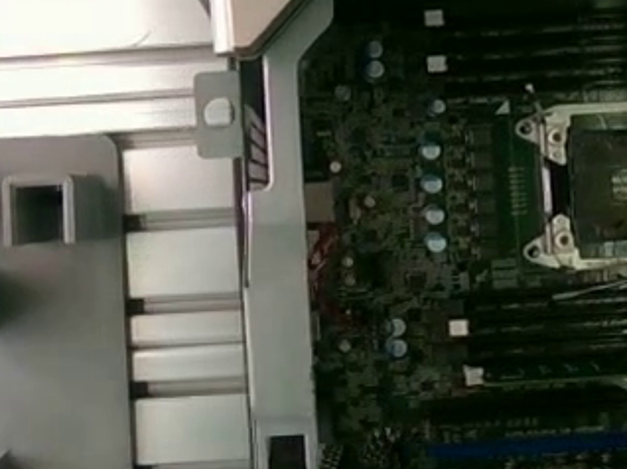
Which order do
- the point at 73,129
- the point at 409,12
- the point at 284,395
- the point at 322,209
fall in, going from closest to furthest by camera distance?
the point at 284,395, the point at 322,209, the point at 409,12, the point at 73,129

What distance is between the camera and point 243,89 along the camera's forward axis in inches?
8.60

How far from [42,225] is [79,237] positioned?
2.9 centimetres

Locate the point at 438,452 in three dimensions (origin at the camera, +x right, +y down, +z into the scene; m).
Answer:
(0.056, 0.097, 0.358)

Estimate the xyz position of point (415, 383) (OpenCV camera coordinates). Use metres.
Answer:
(0.046, 0.067, 0.359)

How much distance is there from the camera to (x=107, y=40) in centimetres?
36.8

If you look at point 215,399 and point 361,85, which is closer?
point 361,85

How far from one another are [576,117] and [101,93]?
22.2cm

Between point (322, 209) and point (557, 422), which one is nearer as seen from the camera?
point (322, 209)

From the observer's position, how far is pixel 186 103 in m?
0.371

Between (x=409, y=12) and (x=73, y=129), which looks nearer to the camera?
(x=409, y=12)

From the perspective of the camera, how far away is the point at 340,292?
354mm

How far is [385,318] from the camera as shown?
35.6 centimetres

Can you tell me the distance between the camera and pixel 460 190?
353mm

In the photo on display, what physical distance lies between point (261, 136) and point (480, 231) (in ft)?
0.516

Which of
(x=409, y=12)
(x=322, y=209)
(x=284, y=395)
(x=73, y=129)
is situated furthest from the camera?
(x=73, y=129)

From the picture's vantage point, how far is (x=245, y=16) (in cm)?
20.5

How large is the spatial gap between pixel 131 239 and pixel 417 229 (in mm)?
135

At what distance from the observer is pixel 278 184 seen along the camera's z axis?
0.717 ft

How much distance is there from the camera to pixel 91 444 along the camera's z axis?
0.374 metres

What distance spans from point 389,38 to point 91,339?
19.7cm

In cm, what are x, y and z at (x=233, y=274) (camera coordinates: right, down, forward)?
(-3.8, 1.9, 37.6)

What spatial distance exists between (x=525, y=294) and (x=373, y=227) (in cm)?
7.4
